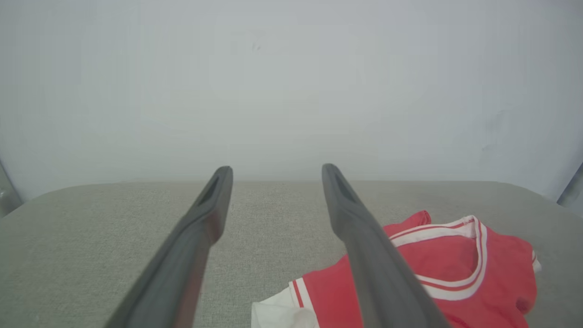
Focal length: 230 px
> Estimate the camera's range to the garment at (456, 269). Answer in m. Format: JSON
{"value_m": 0.215}
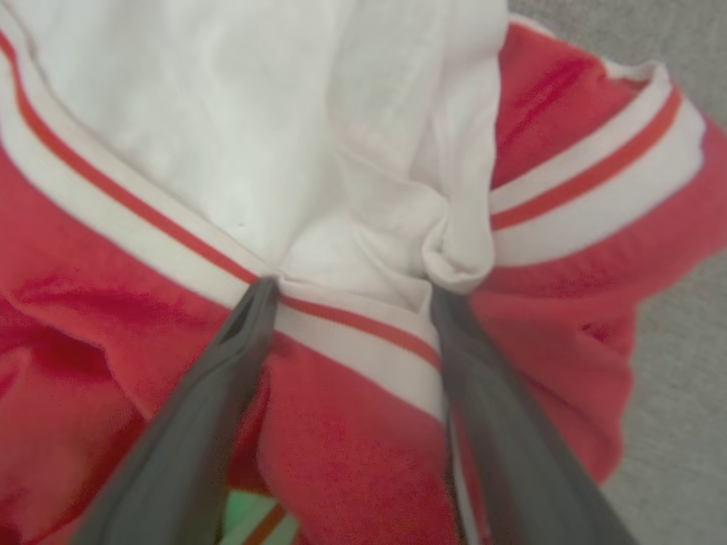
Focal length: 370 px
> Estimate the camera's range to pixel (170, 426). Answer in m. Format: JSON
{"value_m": 0.063}
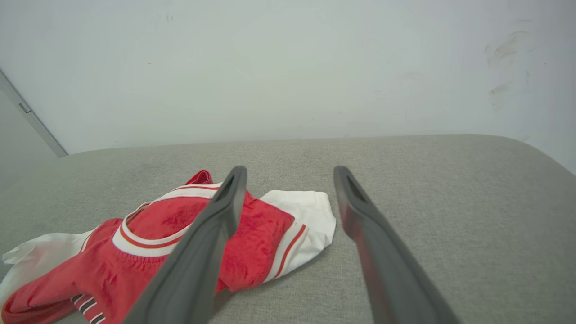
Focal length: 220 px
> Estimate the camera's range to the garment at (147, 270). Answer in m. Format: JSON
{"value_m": 0.188}
